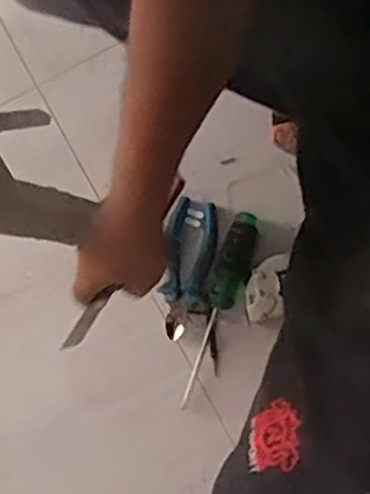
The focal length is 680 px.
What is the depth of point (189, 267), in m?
0.73
